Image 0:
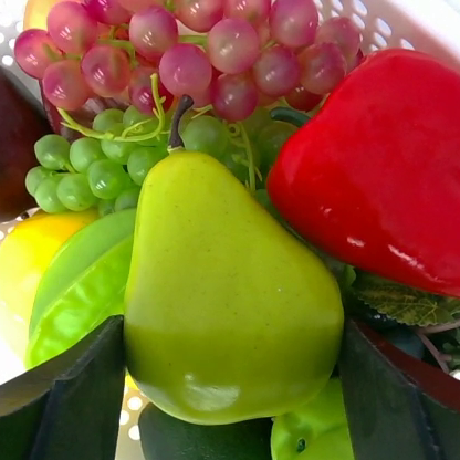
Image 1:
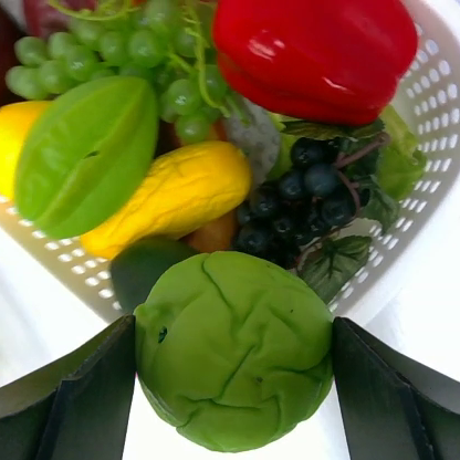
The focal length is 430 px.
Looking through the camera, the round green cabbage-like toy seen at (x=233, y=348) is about 0.13 meters away.
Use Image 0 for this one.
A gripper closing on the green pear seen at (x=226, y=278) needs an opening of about 0.07 meters.
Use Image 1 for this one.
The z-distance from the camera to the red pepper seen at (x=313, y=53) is 0.19 meters.
